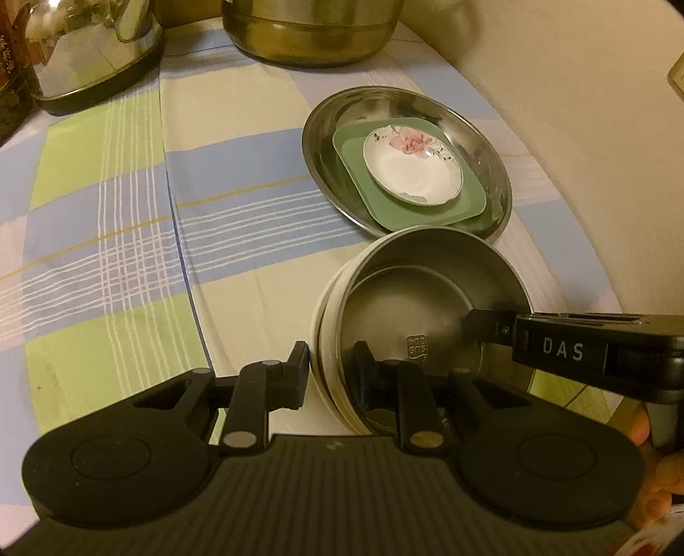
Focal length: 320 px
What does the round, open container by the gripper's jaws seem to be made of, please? It seems to be made of shiny metal.
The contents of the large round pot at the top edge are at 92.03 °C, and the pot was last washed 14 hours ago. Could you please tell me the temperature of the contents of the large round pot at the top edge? 92.03 °C
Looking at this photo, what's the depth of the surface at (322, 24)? Maybe 293 millimeters.
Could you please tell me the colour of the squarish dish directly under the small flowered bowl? The squarish dish is green.
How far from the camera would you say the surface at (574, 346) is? Looks like 99 millimeters.
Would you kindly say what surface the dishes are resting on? A table with a checked cloth
